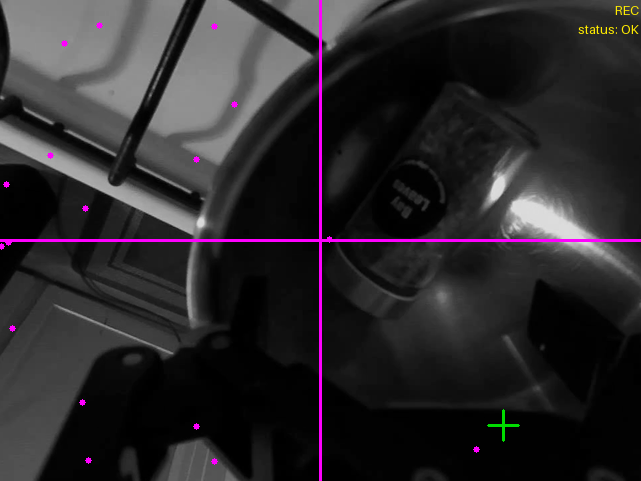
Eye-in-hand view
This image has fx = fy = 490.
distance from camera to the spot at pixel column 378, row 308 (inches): 8.0
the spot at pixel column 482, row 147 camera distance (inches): 7.2
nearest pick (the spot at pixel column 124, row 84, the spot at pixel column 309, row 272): spot at pixel column 309, row 272
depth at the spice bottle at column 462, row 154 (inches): 7.3
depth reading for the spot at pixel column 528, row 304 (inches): 8.2
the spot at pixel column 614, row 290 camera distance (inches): 7.6
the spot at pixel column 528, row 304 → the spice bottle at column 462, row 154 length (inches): 2.9
